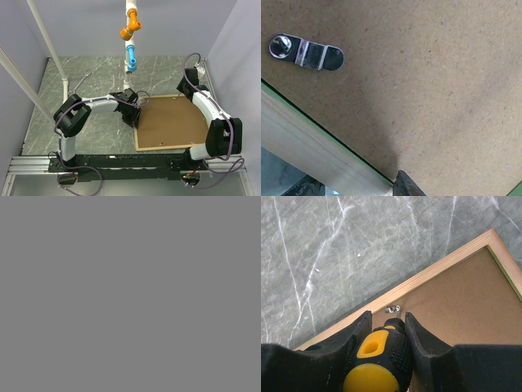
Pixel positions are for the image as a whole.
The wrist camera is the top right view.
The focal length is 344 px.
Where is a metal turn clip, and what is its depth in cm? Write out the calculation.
Location: (306, 52)
Edge pixels: (268, 44), (342, 62)
Span in pixels = sqrt((342 - 268)^2 + (62 - 44)^2) = 76 px
Physical span: about 2.5 cm
Distance from the camera = focal length * physical span / span in pixels = 344 * 2.5 / 76 = 11.3 cm
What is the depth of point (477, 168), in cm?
19.8
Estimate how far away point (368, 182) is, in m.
0.155
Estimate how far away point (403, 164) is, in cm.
16.4
